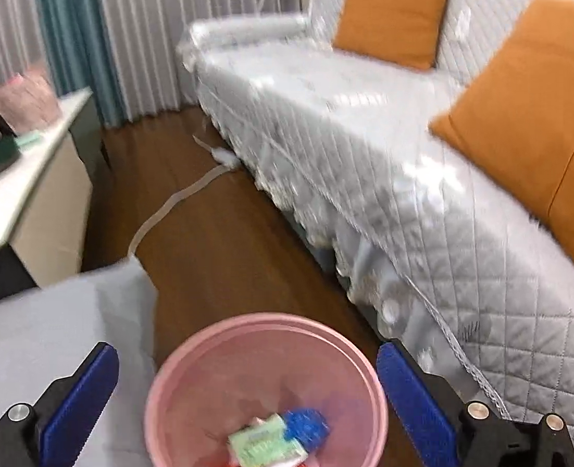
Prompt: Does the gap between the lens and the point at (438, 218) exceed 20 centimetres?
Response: yep

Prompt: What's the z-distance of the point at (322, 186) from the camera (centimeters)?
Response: About 58.7 centimetres.

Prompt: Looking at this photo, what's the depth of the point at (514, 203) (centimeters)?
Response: It's about 30.8 centimetres away.

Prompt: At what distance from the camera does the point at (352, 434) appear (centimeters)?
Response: Looks like 33.0 centimetres.

